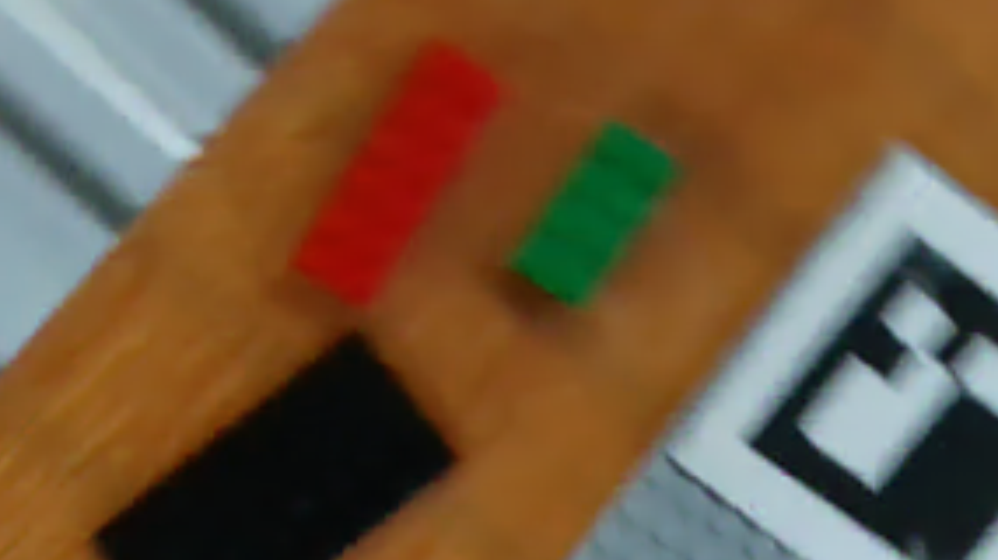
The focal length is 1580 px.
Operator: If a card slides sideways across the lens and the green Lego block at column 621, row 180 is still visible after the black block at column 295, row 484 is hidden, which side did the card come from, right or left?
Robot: left
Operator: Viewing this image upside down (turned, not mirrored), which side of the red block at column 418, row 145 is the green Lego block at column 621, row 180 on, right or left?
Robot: left
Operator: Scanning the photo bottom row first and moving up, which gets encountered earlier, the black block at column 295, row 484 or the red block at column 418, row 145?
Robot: the black block
